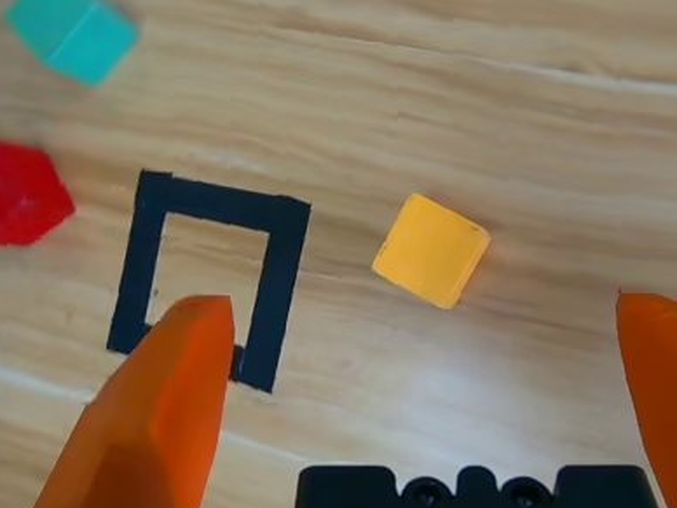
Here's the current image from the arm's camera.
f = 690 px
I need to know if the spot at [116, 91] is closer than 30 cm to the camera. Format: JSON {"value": false}
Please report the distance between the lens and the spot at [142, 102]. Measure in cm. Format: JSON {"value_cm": 39.1}
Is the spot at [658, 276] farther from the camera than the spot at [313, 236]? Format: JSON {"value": false}
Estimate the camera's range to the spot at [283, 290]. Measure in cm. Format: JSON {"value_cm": 36.2}
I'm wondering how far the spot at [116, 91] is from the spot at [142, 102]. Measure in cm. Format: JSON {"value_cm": 1.8}
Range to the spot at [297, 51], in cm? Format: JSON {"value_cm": 36.5}
